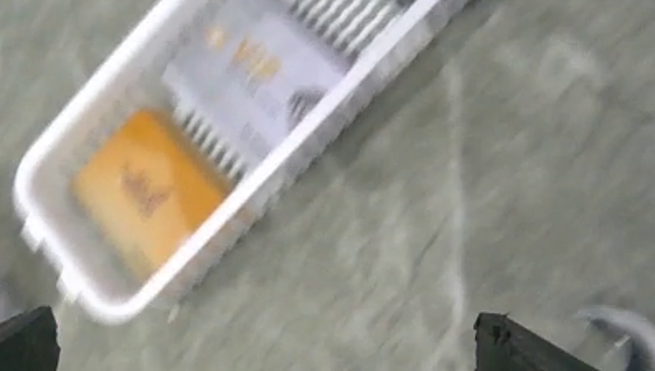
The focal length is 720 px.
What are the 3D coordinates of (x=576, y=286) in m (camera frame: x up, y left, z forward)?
(-0.038, -0.094, 0.273)

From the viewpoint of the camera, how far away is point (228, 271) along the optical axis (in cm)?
32.5

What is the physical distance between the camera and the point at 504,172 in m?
0.297

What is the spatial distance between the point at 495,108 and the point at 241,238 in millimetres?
125

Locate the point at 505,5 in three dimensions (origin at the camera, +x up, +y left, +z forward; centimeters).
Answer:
(7.7, -7.6, 32.0)

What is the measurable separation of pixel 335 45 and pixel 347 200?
0.075 m

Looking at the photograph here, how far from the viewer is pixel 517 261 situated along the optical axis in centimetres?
28.3

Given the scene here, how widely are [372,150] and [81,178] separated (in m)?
0.144

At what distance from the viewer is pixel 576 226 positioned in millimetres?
280

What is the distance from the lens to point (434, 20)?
30.9 centimetres

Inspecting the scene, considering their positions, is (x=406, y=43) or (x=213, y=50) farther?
(x=213, y=50)

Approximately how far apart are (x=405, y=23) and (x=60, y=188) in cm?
18.4

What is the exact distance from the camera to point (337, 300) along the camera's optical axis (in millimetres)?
303

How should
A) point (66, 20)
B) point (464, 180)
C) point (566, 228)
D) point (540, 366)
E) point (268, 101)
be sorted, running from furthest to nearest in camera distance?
point (66, 20)
point (268, 101)
point (464, 180)
point (566, 228)
point (540, 366)

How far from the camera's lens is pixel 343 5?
0.344m

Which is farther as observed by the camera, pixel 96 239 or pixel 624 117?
pixel 96 239

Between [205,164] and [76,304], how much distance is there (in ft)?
0.322

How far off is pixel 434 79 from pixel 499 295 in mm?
99

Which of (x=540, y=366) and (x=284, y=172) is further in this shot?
(x=284, y=172)

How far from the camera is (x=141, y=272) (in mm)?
323

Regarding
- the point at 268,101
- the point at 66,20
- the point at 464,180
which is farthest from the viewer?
the point at 66,20

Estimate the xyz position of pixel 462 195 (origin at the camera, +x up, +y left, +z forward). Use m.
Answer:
(-0.005, -0.055, 0.299)

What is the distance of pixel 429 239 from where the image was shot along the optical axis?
0.298 metres
